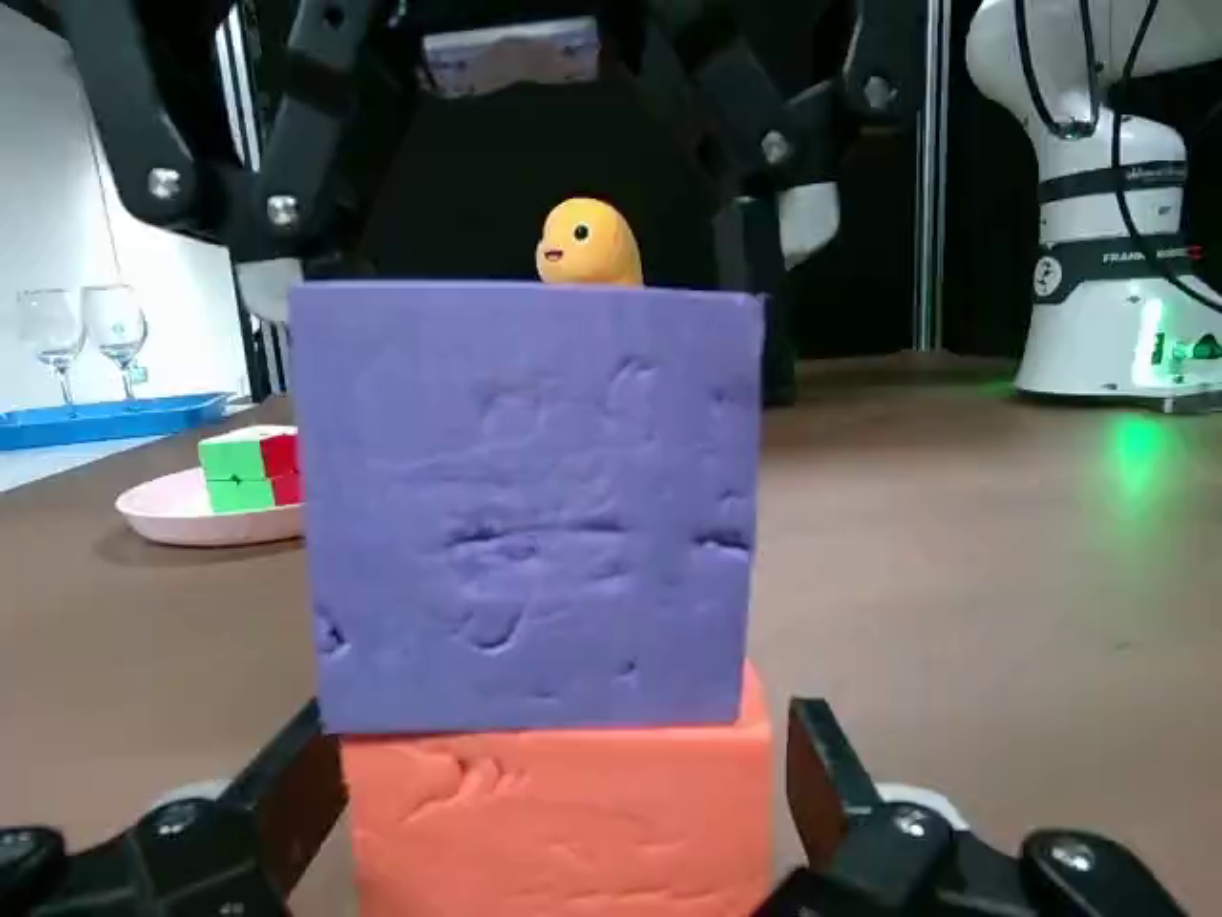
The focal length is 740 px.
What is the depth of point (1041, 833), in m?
0.095
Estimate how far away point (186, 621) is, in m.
0.311
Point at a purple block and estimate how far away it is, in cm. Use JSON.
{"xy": [527, 453], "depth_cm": 10.1}
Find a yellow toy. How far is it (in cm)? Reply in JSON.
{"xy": [587, 247], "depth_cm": 79.4}
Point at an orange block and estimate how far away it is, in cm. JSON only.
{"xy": [558, 822], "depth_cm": 11.0}
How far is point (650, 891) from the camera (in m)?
0.112
